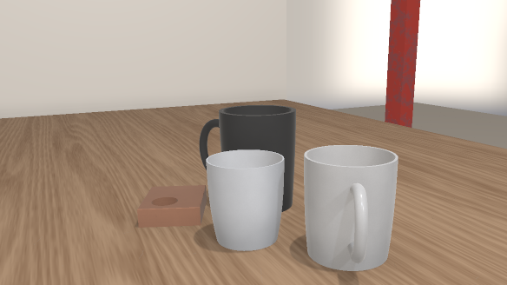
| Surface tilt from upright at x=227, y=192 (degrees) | 2 |
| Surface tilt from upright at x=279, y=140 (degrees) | 1 |
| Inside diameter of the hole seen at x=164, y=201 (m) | 0.03 |
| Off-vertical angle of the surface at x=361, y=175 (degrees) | 0 |
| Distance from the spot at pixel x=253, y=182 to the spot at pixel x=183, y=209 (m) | 0.11 |
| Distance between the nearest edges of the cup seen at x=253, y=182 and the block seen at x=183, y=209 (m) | 0.03 |
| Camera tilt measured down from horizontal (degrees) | 12 |
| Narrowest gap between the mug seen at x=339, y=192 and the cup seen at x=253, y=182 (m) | 0.02 |
